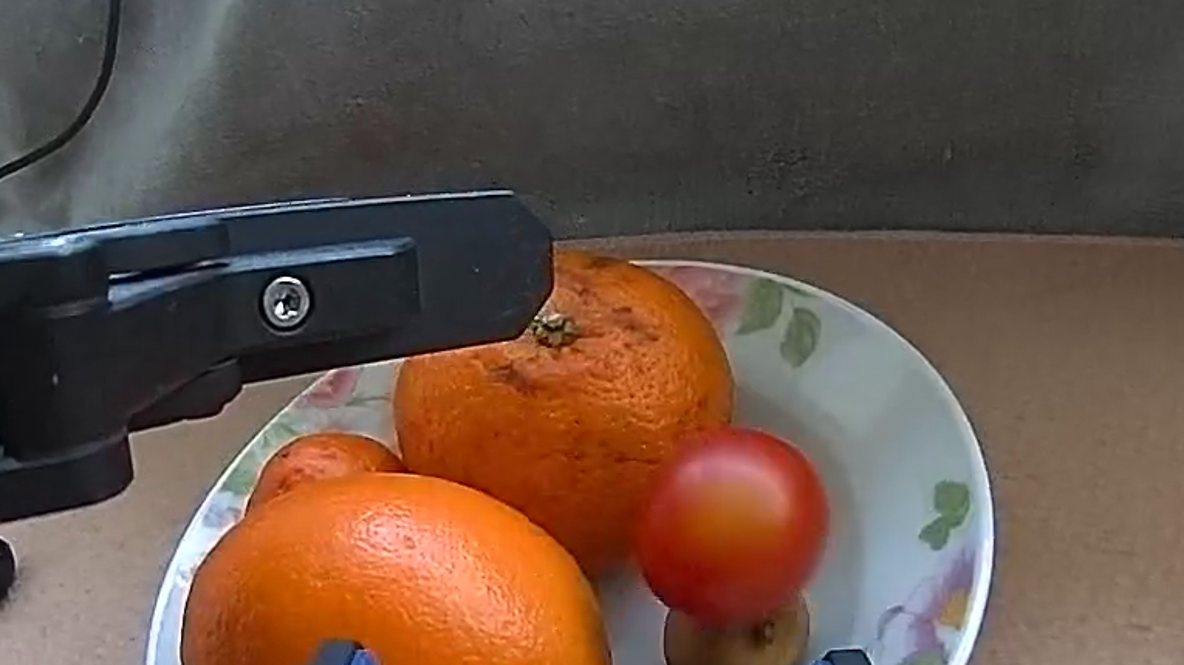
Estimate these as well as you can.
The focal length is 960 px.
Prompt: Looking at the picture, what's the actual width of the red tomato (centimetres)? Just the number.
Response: 2.8

